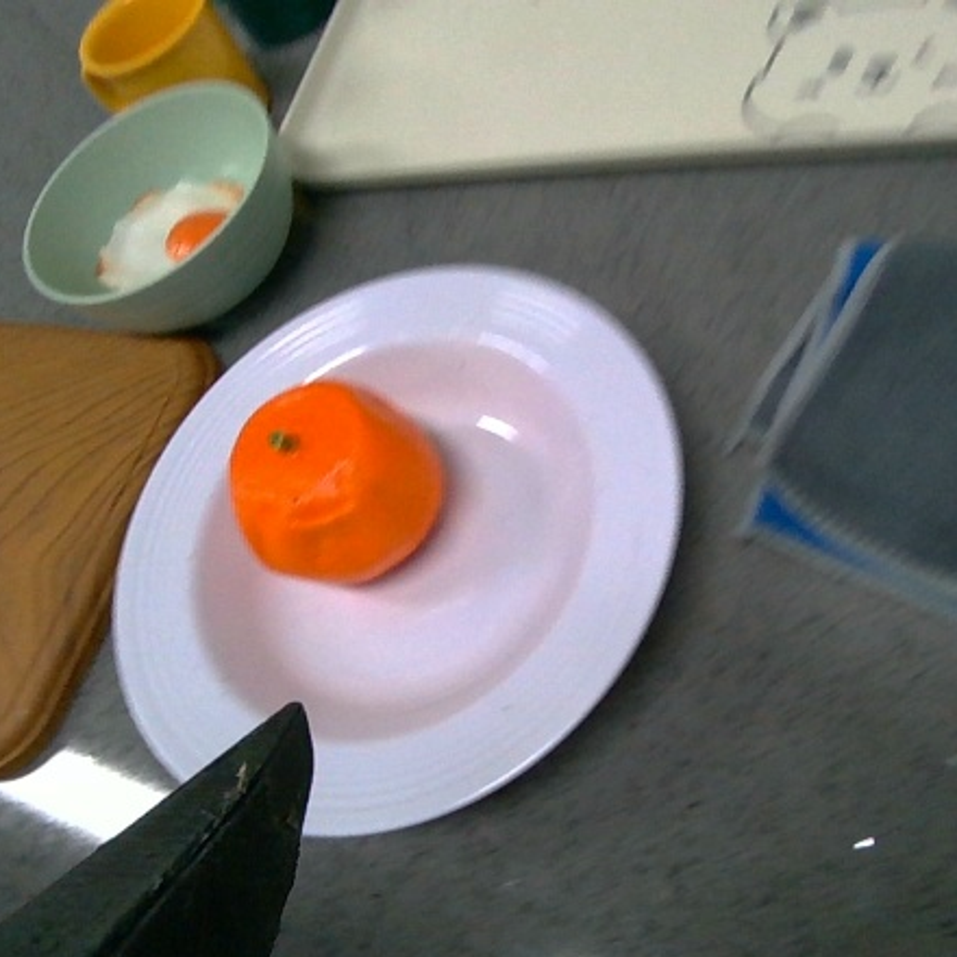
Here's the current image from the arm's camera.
Robot self-check: advance 10 centimeters in gripper direction; still short of the wooden board at 29,433?
Yep.
Check whether the wooden board at 29,433 lies right of the TCP.
Nope.
Would the orange at 333,473 remain out ahead of the end effector after it moves 8 centimeters forward?
Yep.
Does the TCP fall short of the plate at 440,675 after 40 centimeters along its heading?
Nope.
Relative to my fingertips, how far to the side is the plate at 440,675?
5.8 centimeters left.
Quick one: is the orange at 333,473 leftward of the tool tip?
Yep.
